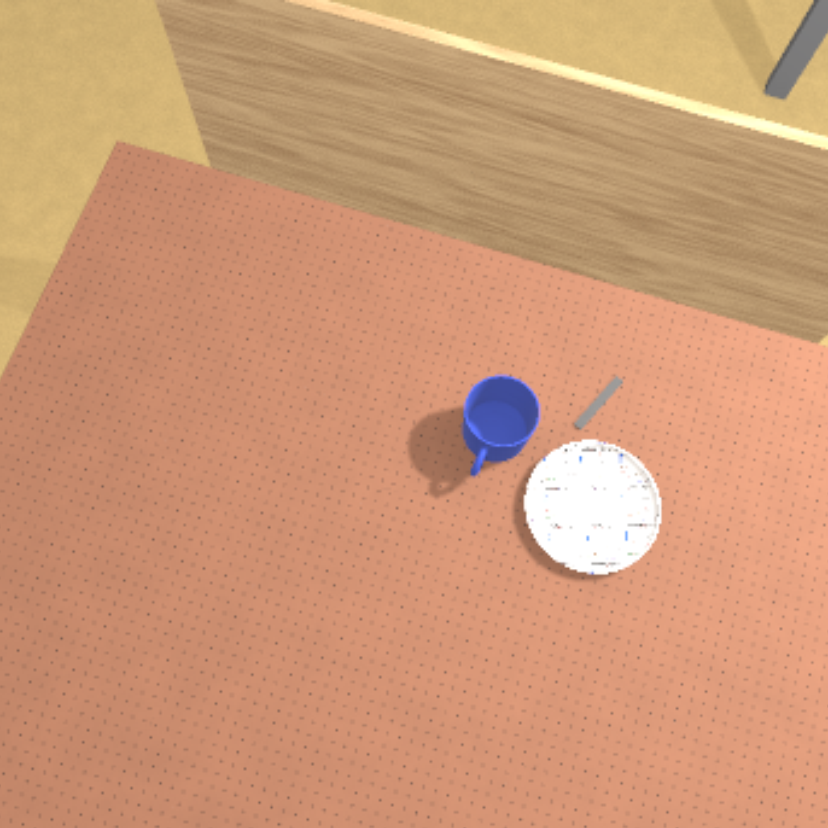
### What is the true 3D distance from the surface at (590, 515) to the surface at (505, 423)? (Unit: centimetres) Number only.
17.2

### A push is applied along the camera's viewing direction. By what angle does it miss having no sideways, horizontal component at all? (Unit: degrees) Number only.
20

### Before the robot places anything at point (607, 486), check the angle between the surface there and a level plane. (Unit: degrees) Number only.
0

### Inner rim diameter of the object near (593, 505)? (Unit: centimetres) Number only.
17.7

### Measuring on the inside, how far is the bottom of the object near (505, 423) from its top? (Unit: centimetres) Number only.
8.0

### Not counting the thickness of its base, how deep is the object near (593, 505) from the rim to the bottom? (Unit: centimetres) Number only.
1.5

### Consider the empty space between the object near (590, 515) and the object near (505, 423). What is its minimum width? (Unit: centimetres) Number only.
3.0

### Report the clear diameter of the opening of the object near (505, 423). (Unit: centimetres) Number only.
9.4

